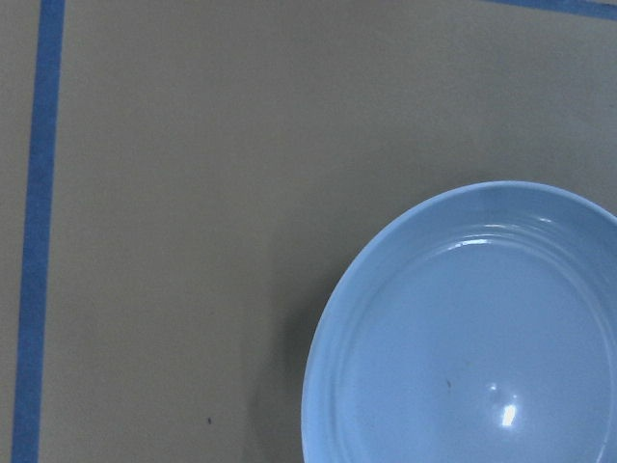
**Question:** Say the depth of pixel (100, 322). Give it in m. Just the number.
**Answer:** 0.188

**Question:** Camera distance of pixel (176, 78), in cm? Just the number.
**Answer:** 20.5

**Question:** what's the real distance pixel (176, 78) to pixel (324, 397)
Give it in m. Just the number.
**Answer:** 0.155

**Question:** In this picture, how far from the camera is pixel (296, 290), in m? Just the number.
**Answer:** 0.206

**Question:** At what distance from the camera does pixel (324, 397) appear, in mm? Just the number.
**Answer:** 185

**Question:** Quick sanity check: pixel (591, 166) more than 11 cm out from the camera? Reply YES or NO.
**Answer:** YES

